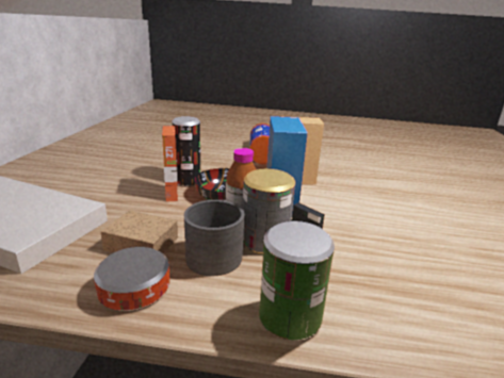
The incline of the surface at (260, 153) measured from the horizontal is 90°.
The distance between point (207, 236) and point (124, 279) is 10.6 centimeters.
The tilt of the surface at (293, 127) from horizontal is 1°.
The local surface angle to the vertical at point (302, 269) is 0°.
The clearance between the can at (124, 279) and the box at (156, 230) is 1.0 centimeters.
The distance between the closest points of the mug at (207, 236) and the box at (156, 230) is 3.2 centimeters.
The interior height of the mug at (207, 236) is 6.8 centimeters.
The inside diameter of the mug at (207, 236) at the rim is 7.3 centimeters.
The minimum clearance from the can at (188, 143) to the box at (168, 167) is 0.8 centimeters.
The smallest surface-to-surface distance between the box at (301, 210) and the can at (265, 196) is 3.8 centimeters.
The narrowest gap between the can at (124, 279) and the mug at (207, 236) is 3.0 centimeters.
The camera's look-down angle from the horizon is 25°.
